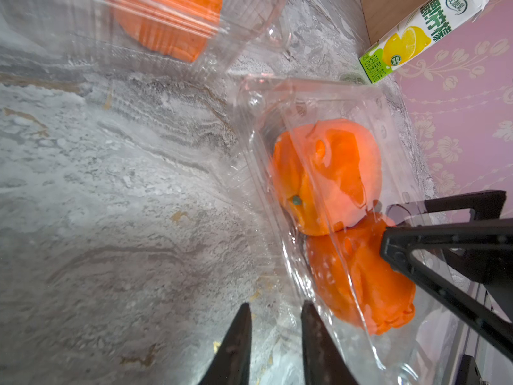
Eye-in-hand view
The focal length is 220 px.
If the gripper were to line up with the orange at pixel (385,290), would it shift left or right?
right

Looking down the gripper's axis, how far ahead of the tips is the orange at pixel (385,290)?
2.6 cm

